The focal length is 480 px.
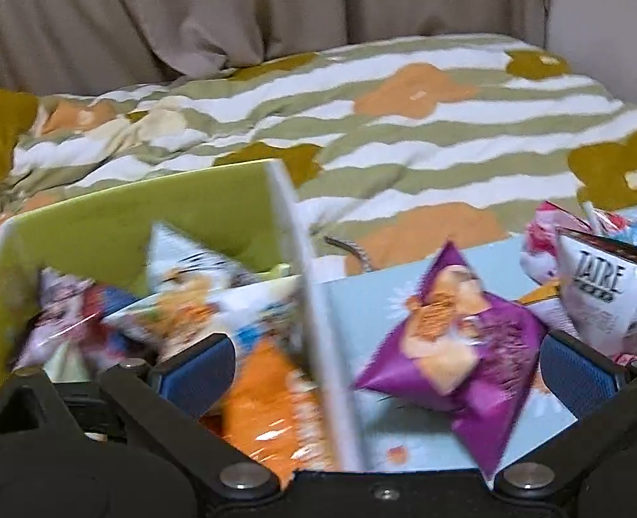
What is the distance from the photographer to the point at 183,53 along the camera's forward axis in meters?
1.184

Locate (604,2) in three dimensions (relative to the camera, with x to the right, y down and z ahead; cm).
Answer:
(75.0, -69.0, 98.7)

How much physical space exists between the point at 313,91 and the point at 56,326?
0.882 meters

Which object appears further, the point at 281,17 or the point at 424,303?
the point at 281,17

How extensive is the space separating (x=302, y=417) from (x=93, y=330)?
0.570 feet

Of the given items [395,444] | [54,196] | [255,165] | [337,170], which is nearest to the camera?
[395,444]

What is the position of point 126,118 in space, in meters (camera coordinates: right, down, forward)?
(-0.459, -0.318, 1.036)

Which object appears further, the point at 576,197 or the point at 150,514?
the point at 576,197

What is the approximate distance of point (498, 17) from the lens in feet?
4.358

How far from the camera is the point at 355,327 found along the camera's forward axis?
394 mm

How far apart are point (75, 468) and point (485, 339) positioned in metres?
0.267

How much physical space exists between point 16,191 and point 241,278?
920 millimetres

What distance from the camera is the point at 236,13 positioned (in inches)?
47.06

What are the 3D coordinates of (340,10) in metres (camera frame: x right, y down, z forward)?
(0.047, -0.728, 1.285)

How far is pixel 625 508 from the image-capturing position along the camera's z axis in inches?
1.82

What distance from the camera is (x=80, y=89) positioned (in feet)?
4.340

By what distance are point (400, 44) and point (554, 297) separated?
3.569 ft

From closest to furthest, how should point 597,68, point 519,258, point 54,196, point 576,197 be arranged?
point 519,258 < point 576,197 < point 54,196 < point 597,68

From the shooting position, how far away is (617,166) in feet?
2.440

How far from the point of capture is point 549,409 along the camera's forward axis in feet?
1.018

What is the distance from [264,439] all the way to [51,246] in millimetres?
258

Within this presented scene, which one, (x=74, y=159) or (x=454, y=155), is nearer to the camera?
(x=454, y=155)

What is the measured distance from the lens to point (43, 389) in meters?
0.086
